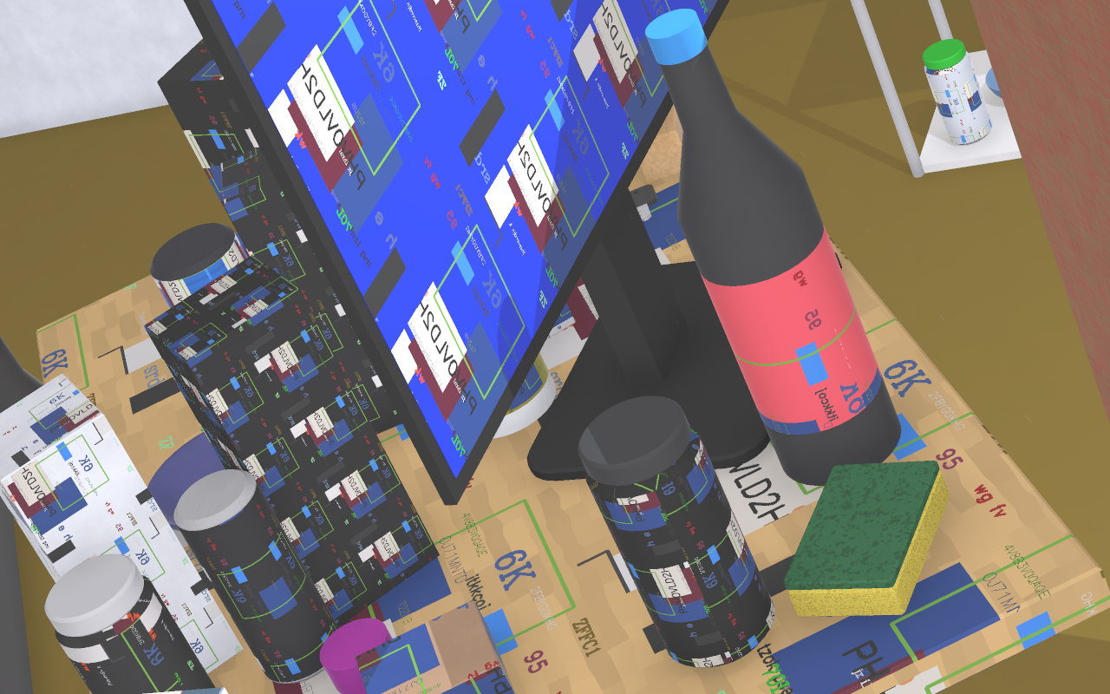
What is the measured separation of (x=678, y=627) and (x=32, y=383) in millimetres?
478

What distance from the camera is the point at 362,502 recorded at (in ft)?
5.088

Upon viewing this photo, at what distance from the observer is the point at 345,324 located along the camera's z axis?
169.0 cm

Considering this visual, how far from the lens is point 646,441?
52.56 inches

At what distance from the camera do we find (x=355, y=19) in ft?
4.384

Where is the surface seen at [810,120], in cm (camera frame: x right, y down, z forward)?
(37.9, -33.6, 374.9)

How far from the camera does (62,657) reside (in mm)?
3344

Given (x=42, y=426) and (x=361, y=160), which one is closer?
(x=361, y=160)

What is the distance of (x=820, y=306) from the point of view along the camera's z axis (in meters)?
1.438

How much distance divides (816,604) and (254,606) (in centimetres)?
34.0

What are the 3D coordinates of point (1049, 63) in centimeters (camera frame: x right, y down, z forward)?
(39.2, -22.4, 200.2)

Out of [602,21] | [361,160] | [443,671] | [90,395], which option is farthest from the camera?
[90,395]

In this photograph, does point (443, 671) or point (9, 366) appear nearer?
point (443, 671)

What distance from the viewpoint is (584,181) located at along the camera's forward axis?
5.067 ft

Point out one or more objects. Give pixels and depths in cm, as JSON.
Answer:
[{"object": "key", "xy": [644, 200], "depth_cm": 185.0}, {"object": "box", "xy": [99, 507], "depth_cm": 150.9}]

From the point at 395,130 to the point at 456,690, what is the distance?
0.321m

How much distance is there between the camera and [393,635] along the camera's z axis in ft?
5.062

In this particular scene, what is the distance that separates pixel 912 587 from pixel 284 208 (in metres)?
0.501
